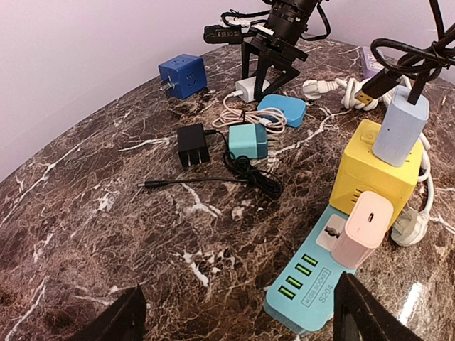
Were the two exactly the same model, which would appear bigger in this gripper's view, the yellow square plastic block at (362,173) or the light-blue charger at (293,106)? The yellow square plastic block
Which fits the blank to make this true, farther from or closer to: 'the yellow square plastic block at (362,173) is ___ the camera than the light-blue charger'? Closer to
